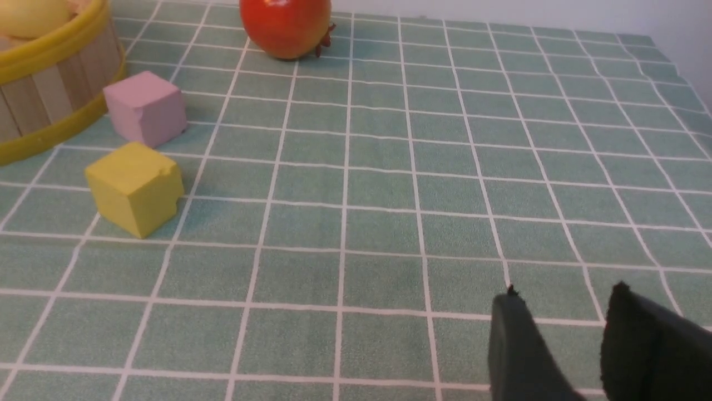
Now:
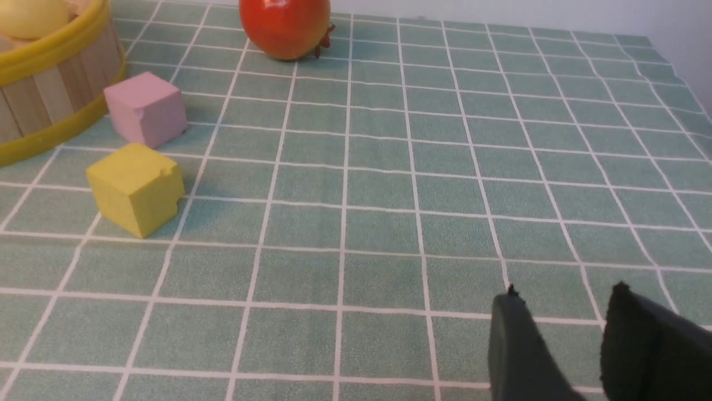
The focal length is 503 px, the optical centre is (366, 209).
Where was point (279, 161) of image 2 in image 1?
[279, 161]
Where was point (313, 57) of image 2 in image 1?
[314, 56]
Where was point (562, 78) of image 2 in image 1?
[563, 78]
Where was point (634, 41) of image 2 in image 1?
[636, 40]
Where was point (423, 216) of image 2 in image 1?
[423, 216]
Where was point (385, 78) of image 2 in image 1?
[386, 77]
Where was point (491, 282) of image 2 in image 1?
[492, 283]
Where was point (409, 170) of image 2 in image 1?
[410, 170]
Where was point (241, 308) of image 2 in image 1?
[241, 309]
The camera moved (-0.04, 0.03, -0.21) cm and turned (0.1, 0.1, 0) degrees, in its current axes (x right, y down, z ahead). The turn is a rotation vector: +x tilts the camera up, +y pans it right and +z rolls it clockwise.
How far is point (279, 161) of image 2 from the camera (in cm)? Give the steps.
Same point in image 1: (279, 161)
Lens distortion: small
With the camera's turn undone = (279, 161) rotated by (-0.1, -0.1, 0) degrees = (278, 162)
Disparity in x = 278 - 279 = -1 px, too small to triangulate
Depth ~ 34.9 cm
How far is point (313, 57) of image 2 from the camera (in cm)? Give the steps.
Same point in image 1: (314, 56)
Lens distortion: small
With the camera's turn undone = (314, 56) rotated by (-0.1, -0.1, 0) degrees = (313, 57)
Disparity in x = 313 - 313 = 0 px, too small to triangulate
Depth ~ 46.2 cm
